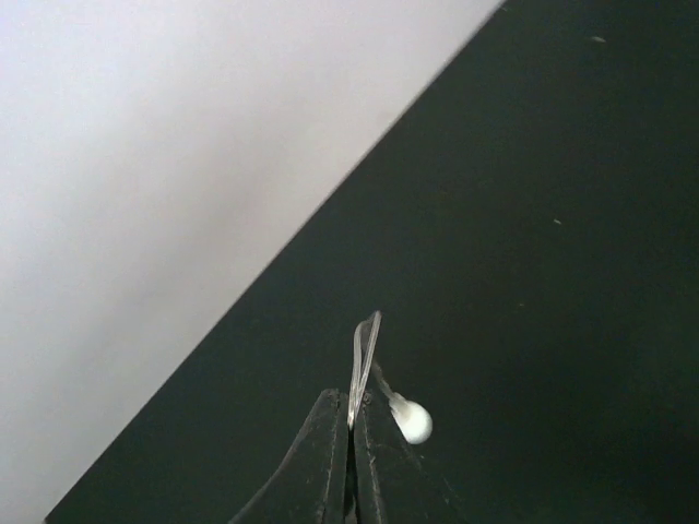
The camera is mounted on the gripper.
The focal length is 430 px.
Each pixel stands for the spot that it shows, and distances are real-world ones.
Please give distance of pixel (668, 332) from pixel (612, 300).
4.3cm
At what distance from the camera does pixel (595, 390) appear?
31.8cm
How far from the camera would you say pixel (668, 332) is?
31.5cm
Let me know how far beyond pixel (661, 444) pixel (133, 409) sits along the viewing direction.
18.5cm
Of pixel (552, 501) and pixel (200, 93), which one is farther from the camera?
pixel (200, 93)
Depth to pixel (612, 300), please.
33.9cm
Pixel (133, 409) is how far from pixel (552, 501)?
42.2cm
